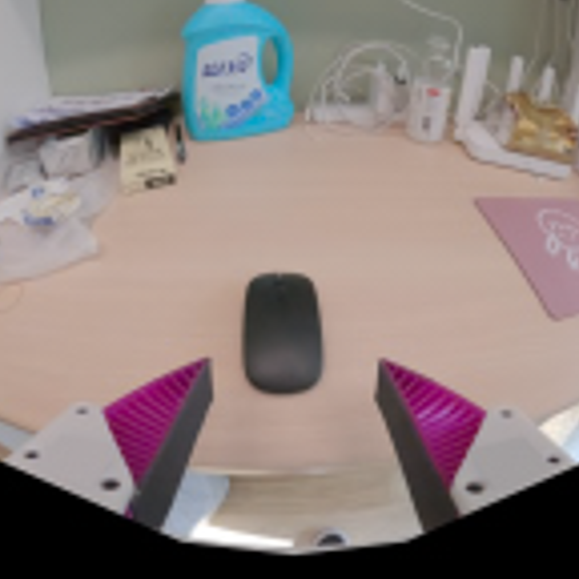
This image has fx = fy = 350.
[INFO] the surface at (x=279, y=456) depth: 21.3 cm
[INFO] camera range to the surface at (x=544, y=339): 26.3 cm
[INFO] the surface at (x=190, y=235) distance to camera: 35.9 cm
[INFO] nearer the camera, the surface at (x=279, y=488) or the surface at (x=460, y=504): the surface at (x=460, y=504)
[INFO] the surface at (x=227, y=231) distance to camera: 36.4 cm
